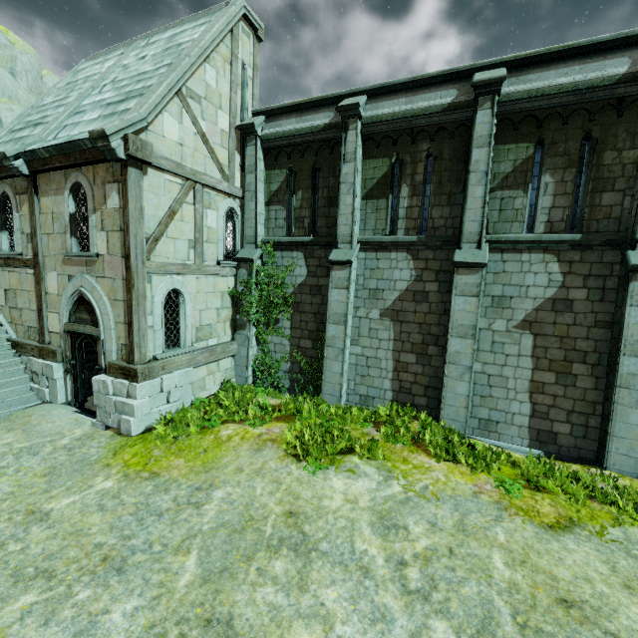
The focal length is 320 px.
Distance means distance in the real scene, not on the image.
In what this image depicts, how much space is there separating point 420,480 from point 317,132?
10.4m

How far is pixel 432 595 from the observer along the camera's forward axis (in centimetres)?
447

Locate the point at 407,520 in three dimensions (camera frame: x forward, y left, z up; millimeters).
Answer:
(5684, -1572, -3597)

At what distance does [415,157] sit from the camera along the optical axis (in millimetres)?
9516

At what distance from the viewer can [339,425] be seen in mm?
9008

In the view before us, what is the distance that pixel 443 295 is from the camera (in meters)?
9.45

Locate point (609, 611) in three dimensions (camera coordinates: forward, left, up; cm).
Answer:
(414, -378, -380)

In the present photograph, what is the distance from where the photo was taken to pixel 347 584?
4.70 m

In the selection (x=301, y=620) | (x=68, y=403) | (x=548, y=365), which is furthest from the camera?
(x=68, y=403)

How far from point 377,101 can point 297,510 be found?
1113 cm

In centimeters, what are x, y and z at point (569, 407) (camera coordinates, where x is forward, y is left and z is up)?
(823, -647, -228)

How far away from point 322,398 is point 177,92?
10014 mm

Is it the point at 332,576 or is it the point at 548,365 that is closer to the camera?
the point at 332,576

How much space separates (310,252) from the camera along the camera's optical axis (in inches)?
441

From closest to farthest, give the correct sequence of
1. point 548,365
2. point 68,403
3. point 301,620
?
point 301,620
point 548,365
point 68,403

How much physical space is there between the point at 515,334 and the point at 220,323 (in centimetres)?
933

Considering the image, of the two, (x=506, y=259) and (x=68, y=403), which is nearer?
(x=506, y=259)

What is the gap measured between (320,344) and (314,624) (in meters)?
7.41

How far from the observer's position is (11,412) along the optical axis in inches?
374

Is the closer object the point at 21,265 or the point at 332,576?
the point at 332,576

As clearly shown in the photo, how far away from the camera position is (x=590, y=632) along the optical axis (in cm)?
390

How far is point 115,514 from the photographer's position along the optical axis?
5.90 m

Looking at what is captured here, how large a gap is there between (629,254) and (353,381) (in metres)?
7.72
